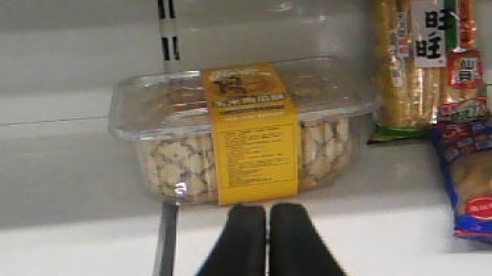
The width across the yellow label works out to 7.2 cm.
